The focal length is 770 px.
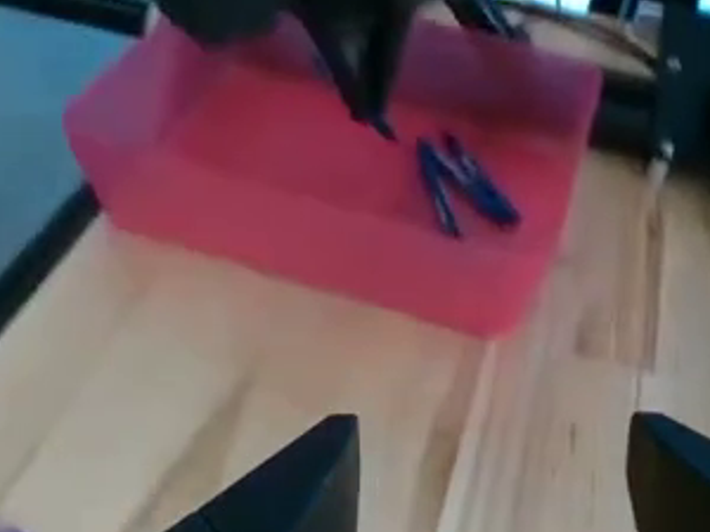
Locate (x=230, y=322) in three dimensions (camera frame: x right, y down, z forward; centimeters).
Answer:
(-6.1, 2.9, 39.5)

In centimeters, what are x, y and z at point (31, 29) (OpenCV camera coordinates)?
(-78.6, -57.8, 200.7)

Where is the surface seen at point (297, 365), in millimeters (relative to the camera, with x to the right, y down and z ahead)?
(-27, 49, 379)

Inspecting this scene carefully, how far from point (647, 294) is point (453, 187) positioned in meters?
0.13

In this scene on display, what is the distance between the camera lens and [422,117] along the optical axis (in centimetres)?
51.6

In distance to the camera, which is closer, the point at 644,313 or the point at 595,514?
the point at 595,514

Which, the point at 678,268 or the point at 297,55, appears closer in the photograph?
the point at 678,268

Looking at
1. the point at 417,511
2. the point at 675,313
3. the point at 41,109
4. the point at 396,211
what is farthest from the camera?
the point at 41,109

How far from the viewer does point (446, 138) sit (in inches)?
19.73

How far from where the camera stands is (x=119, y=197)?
0.42 meters

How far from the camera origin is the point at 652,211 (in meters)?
0.47

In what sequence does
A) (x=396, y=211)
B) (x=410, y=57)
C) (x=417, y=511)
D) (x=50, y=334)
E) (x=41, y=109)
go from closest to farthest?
(x=417, y=511) → (x=50, y=334) → (x=396, y=211) → (x=410, y=57) → (x=41, y=109)

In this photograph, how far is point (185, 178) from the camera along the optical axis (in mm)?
387

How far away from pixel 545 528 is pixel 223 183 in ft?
0.72

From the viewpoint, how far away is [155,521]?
12.57 inches

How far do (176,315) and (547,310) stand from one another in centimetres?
19.5

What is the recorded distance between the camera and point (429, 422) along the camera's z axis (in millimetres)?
358

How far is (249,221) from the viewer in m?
0.39

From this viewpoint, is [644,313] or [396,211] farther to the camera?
[396,211]

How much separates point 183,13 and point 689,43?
0.38 m

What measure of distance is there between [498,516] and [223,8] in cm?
24.3

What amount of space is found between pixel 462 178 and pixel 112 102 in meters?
0.20

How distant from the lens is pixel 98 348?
1.251ft
